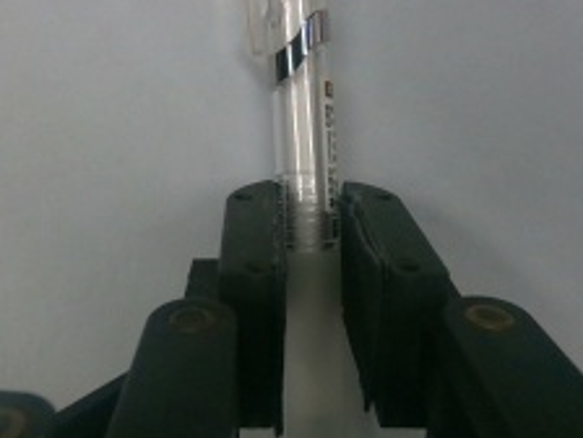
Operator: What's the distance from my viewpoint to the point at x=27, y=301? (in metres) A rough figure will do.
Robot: roughly 0.12 metres
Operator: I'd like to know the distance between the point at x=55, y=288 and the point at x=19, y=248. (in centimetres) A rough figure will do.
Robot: roughly 1 centimetre
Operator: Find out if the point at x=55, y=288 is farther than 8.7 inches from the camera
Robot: no
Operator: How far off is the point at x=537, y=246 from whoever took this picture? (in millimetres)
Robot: roughly 116 millimetres
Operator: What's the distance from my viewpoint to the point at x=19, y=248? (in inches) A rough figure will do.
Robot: roughly 5 inches
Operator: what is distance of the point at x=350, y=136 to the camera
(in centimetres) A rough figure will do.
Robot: roughly 11 centimetres
